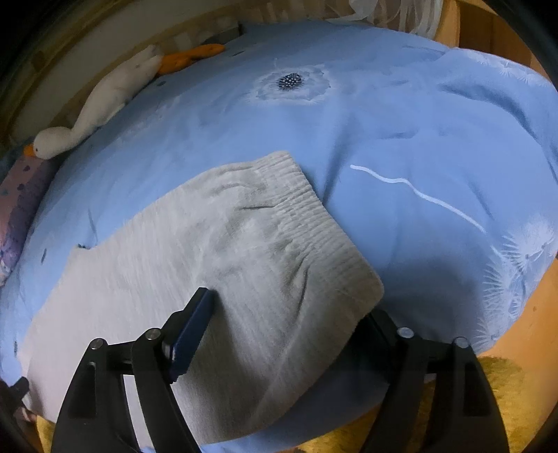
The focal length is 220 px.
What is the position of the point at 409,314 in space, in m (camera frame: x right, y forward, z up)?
(0.070, 0.094, -0.043)

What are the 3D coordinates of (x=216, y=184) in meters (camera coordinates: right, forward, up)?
(-0.041, 0.136, 0.033)

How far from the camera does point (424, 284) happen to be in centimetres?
9.8

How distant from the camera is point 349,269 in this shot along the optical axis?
9.0cm

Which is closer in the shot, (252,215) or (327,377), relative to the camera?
(327,377)

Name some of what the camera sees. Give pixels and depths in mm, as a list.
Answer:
- pants (209, 272): 116 mm
- ribbed waistband (314, 216): 108 mm

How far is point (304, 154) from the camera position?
0.169m

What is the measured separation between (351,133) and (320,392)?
197mm

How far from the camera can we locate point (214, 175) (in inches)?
5.51

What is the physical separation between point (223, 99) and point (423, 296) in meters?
0.336

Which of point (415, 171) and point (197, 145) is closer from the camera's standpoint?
point (415, 171)

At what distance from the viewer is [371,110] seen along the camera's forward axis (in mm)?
184

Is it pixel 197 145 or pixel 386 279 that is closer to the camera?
pixel 386 279

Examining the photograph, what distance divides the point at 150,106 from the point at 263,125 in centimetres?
42.6

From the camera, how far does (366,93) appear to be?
0.202m

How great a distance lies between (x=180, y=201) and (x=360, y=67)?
319mm

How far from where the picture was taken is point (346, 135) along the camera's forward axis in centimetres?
17.2

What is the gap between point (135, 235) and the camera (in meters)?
0.149
